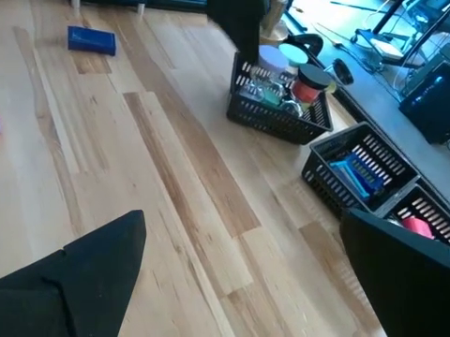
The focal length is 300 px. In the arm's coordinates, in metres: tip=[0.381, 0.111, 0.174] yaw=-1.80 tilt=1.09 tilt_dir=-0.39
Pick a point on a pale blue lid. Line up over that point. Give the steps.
Pale blue lid: at (296, 56)
Where the gripper would land: (166, 331)
Error right in the image ≈ 0.123 m
Error up in the image ≈ 0.326 m
Image right, in the arm's axes = (cos(yaw), sin(yaw)) = (cos(-1.80), sin(-1.80)) = (-0.227, -0.974)
Image up, in the arm's axes = (-sin(yaw), cos(yaw)) = (0.974, -0.227)
Move = error right × image right + error up × image up = 0.123 × (-0.227, -0.974) + 0.326 × (0.974, -0.227) = (0.290, -0.194) m
New position = tip + move = (0.381, 0.111) + (0.290, -0.194) = (0.671, -0.083) m
Length of the move = √(0.290² + (-0.194)²) = 0.349 m
Already lined up (within 0.02 m)? 0.349 ≥ 0.02, so no
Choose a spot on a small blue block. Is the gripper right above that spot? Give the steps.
Small blue block: at (88, 40)
Where the gripper would land: (166, 331)
Error right in the image ≈ -0.155 m
Error up in the image ≈ 0.342 m
Image right, in the arm's axes = (cos(yaw), sin(yaw)) = (cos(-1.80), sin(-1.80)) = (-0.227, -0.974)
Image up, in the arm's axes = (-sin(yaw), cos(yaw)) = (0.974, -0.227)
Move = error right × image right + error up × image up = -0.155 × (-0.227, -0.974) + 0.342 × (0.974, -0.227) = (0.368, 0.073) m
New position = tip + move = (0.381, 0.111) + (0.368, 0.073) = (0.749, 0.184) m
Length of the move = √(0.368² + 0.073²) = 0.375 m
Lined up (within 0.02 m)? 0.375 ≥ 0.02, so no
